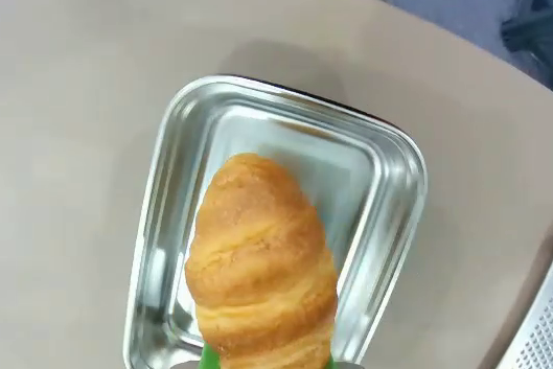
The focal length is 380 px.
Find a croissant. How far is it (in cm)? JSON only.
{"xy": [260, 275], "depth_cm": 10.3}
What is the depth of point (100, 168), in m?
0.229
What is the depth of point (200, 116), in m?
0.192
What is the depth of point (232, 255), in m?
0.105
